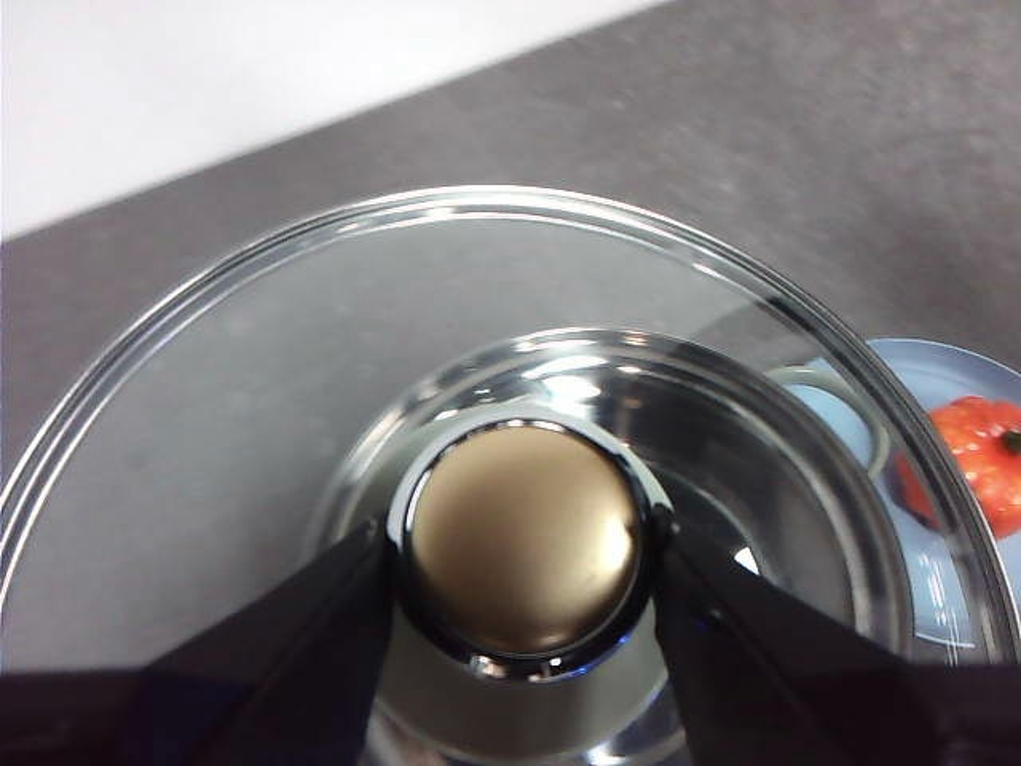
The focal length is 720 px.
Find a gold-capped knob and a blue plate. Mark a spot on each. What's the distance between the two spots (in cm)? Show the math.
Gold-capped knob: pixel (527, 514), depth ≈ 11.2 cm
Blue plate: pixel (942, 374), depth ≈ 49.8 cm
Gap in the image plane ≈ 28.7 cm
Depth gap = 49.8 - 11.2 = 38.6 cm
Total distance = √(gap in the image plane² + depth gap²) = √(28.7² + 38.6²) = 48.1 cm
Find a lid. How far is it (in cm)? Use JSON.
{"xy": [176, 485], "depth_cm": 47.7}
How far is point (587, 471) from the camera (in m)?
0.116
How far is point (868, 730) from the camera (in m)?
0.062
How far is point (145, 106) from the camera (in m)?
0.612
